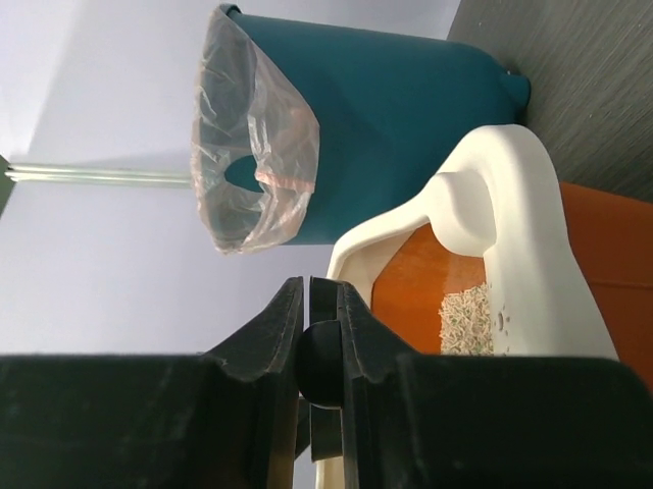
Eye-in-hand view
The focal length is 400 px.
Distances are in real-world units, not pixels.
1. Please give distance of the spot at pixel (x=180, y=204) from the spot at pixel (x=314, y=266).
0.361m
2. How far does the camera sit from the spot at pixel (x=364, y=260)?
0.329m
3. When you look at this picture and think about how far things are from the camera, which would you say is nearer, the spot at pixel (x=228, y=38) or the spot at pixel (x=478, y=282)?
the spot at pixel (x=228, y=38)
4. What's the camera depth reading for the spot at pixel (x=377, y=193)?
0.335m
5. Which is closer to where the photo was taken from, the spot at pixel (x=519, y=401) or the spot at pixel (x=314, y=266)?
the spot at pixel (x=519, y=401)
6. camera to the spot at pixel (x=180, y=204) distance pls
0.967m
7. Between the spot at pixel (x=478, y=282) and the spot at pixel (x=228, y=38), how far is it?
0.312m
